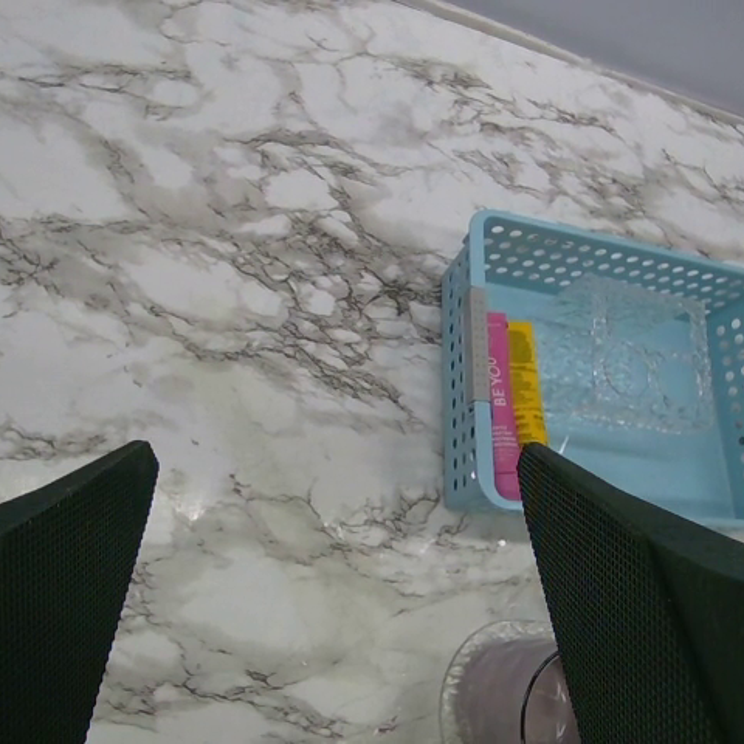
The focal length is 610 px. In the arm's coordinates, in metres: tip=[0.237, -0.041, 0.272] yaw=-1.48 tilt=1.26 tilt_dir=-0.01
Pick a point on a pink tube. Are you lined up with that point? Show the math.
Pink tube: pixel (504, 425)
Where the gripper would land, going straight down: (227, 553)
Offset right in the image ≈ 0.184 m
Offset up in the image ≈ 0.090 m
Image right, in the arm's axes = (cos(yaw), sin(yaw)) = (cos(-1.48), sin(-1.48)) = (0.091, -0.996)
Image up, in the arm's axes = (-sin(yaw), cos(yaw)) = (0.996, 0.091)
Move = offset right × image right + offset up × image up = 0.184 × (0.091, -0.996) + 0.090 × (0.996, 0.091) = (0.106, -0.175) m
New position = tip + move = (0.237, -0.041) + (0.106, -0.175) = (0.343, -0.216) m
Length of the move = √(0.106² + (-0.175)²) = 0.205 m
Lined up (within 0.02 m)? 0.205 ≥ 0.02, so no
